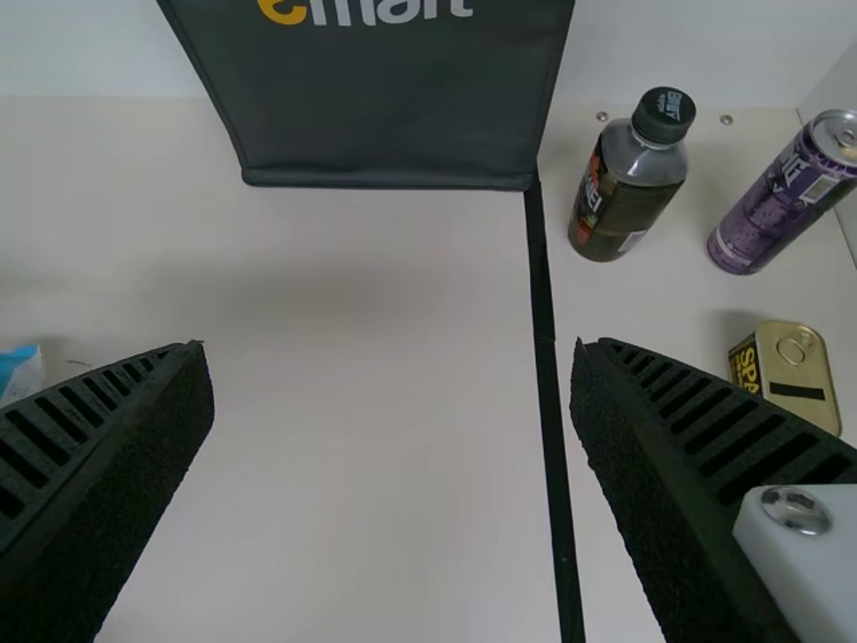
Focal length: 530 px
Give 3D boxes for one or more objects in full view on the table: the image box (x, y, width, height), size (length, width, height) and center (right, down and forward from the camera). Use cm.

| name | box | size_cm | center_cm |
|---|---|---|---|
| dark plastic bottle | [569, 87, 127, 174] | [6.7, 4.6, 17.0] | [16.2, -10.8, 44.1] |

